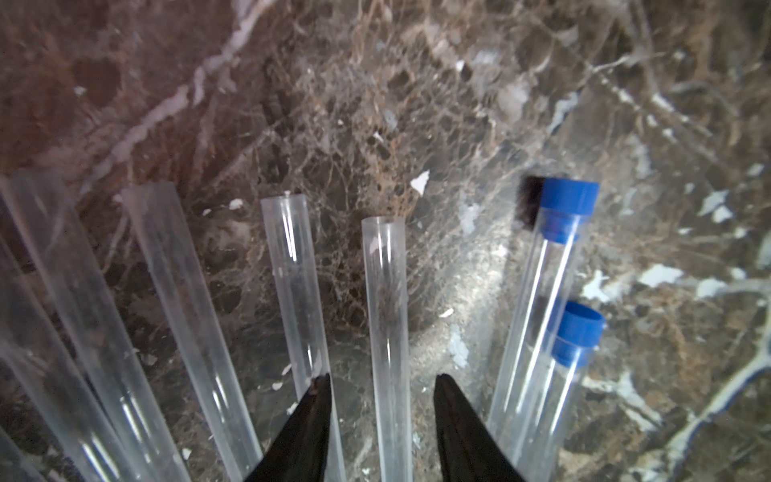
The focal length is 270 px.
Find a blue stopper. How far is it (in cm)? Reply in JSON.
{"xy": [582, 325], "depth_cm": 9.5}
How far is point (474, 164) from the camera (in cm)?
9.8
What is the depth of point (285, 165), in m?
0.10
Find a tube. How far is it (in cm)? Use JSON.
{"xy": [381, 229], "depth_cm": 10.3}
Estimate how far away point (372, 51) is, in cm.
9.1
